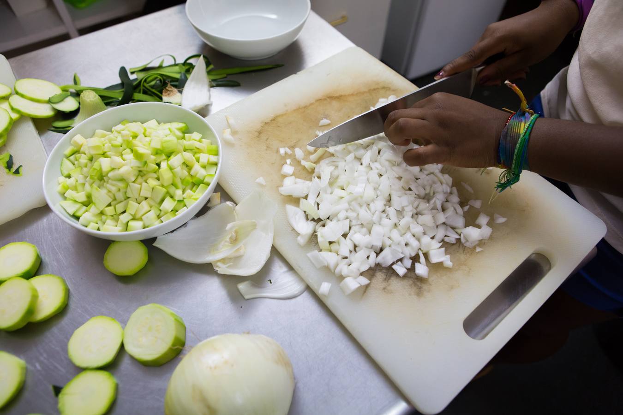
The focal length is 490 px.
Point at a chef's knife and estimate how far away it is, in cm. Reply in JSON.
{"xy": [382, 112], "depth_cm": 51.9}
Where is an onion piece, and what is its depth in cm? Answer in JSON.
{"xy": [208, 236], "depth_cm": 47.6}
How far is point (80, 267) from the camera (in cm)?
47.0
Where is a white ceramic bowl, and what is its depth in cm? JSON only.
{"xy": [109, 123], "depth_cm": 51.2}
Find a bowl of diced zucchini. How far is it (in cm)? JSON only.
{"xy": [133, 170], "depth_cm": 45.2}
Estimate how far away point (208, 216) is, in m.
0.482
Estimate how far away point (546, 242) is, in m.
0.484
